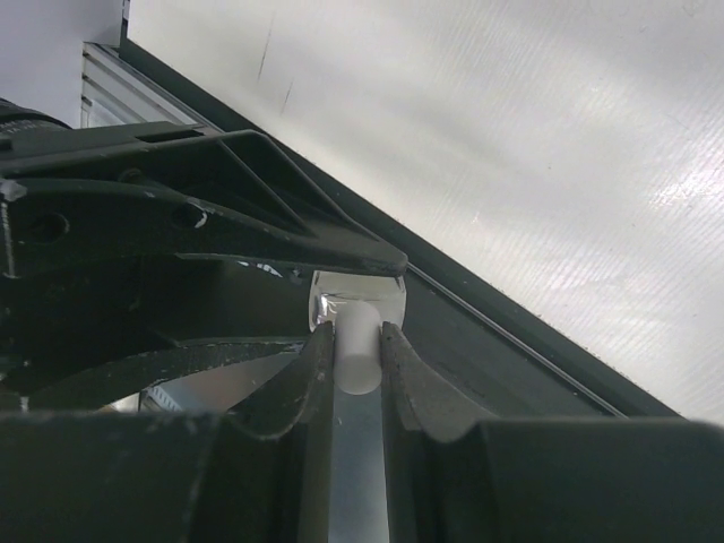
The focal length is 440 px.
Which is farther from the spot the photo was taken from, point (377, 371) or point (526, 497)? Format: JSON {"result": "point (377, 371)"}
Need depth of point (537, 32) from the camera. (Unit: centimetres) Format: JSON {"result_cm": 31.1}
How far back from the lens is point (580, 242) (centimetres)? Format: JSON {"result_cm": 34.0}
